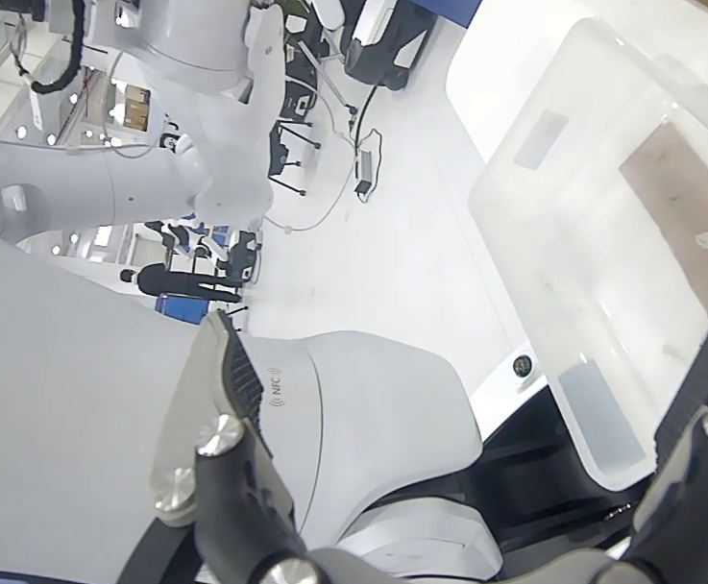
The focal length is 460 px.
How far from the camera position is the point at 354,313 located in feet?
8.446

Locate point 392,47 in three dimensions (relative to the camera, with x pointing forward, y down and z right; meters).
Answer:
(2.340, -1.265, 0.215)

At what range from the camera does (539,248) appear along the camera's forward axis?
45.5 cm

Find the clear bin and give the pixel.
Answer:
(517, 233)

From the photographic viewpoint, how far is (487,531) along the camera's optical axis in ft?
1.718

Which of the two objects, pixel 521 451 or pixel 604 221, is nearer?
pixel 604 221

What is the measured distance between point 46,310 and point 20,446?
0.097 metres

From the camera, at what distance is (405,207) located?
2.224 meters

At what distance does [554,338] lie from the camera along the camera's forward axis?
37.0cm

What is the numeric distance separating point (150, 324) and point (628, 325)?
0.405m

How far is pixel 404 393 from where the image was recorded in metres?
0.486

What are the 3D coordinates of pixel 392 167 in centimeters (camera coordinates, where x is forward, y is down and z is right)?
(242.0, -65.9, 23.2)

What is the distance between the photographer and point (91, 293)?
1.316 feet

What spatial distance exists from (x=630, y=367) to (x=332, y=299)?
2.554 m

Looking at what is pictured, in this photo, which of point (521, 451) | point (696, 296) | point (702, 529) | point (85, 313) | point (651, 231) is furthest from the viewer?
point (521, 451)

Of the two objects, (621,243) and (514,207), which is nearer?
(621,243)

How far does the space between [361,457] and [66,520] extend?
0.223m

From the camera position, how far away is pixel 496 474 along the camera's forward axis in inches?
33.79
